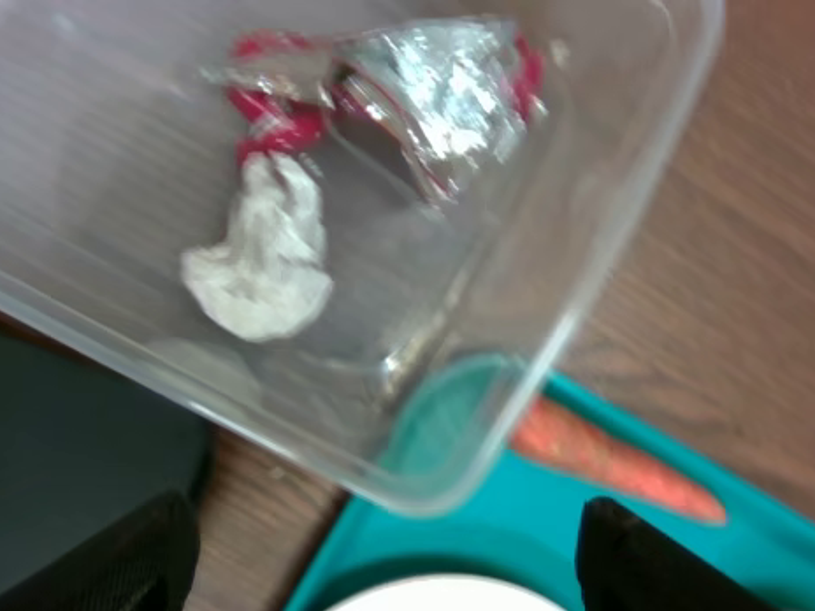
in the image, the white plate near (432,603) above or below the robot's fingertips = below
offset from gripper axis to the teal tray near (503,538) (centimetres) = right by 5, then down by 14
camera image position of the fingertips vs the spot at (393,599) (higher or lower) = higher
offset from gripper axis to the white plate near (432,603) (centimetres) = right by 2, then down by 16
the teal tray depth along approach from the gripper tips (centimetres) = 13
